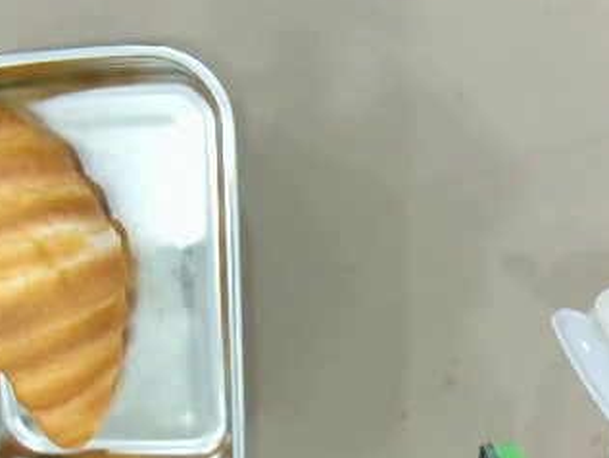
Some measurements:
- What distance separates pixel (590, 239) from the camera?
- Maybe 0.288 metres.
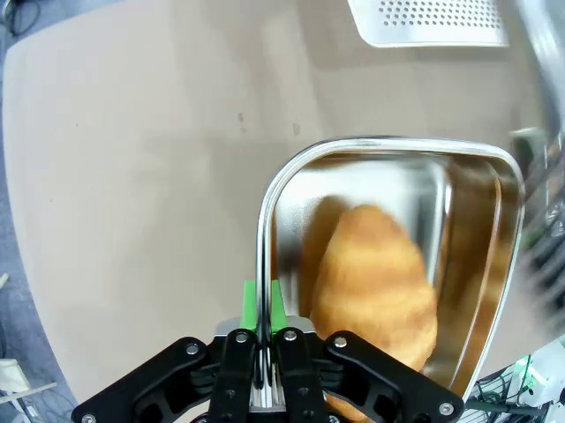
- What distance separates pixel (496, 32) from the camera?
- Maybe 0.310 metres.
